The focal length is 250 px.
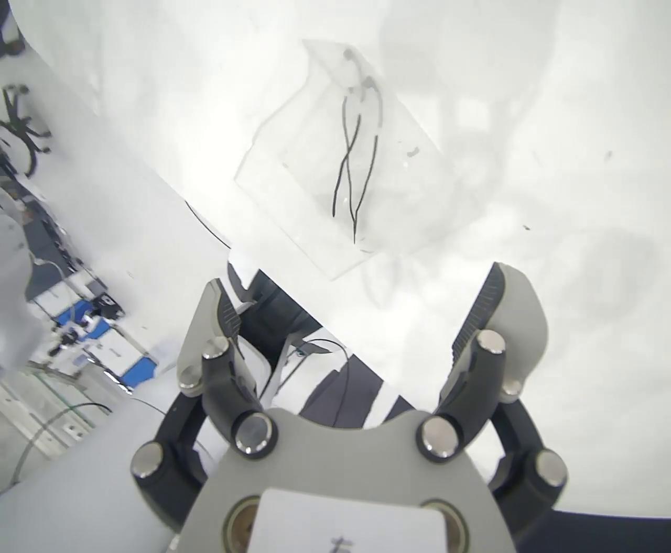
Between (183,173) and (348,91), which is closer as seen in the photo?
(348,91)

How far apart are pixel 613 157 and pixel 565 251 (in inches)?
1.95

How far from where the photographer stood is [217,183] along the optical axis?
0.23 meters

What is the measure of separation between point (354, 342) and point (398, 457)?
0.23 metres

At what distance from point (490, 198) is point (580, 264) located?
0.197 ft

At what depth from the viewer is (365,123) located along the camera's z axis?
0.14m

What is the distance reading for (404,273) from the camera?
0.19m

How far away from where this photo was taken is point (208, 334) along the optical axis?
8.9 centimetres

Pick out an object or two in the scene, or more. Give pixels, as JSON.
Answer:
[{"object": "clear plastic tray", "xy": [292, 208]}]

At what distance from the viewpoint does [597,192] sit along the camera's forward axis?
11.0cm

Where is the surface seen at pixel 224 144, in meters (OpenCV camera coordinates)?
(-0.092, -0.094, 0.196)

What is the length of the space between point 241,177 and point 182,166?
0.08m

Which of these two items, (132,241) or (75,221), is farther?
(75,221)

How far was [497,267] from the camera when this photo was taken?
98 millimetres

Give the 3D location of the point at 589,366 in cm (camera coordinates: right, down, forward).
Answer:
(16.9, 7.2, 16.0)

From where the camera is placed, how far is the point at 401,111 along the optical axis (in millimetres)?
129

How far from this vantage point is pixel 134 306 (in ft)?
9.85

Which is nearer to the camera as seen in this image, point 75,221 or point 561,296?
point 561,296
